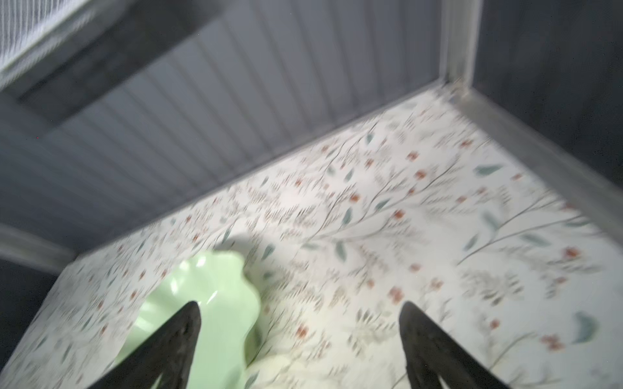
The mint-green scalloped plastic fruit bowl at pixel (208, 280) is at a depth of 0.357 m.
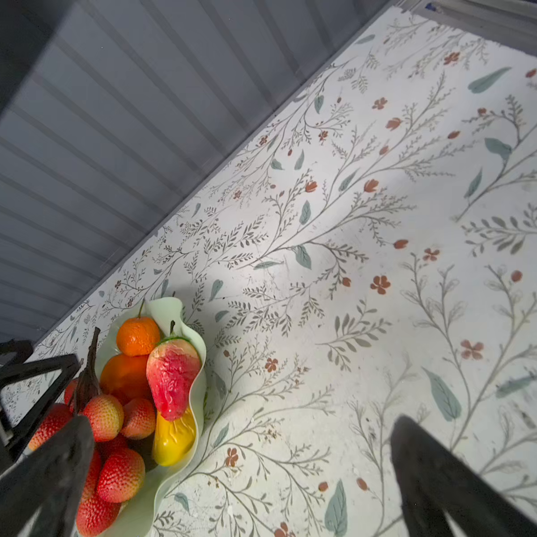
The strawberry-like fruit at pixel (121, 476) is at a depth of 0.262 m.
